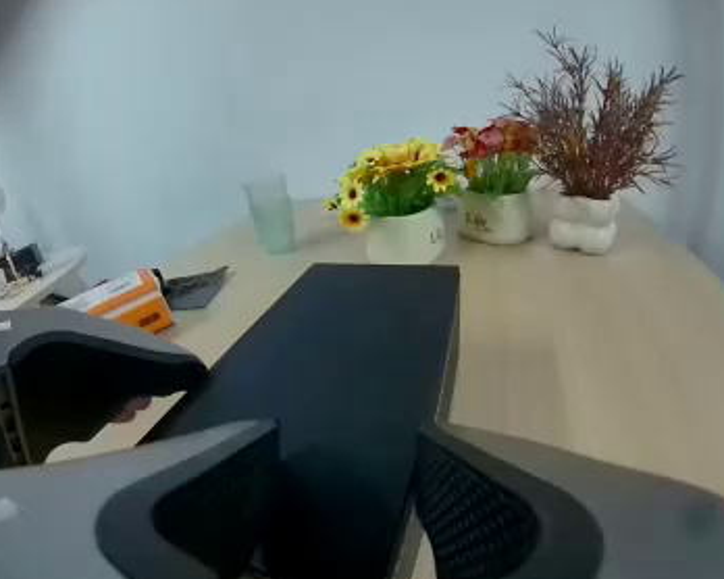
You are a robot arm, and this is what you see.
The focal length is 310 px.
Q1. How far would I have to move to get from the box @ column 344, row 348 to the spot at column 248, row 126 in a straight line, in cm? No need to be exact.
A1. 100 cm.

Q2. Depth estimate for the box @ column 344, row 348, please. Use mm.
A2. 140 mm.

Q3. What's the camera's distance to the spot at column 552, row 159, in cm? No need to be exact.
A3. 38 cm.

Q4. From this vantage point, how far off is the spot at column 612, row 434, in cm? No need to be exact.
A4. 18 cm.

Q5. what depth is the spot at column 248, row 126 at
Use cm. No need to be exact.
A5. 90 cm.

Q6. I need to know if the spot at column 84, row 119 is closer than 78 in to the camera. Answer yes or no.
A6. Yes.

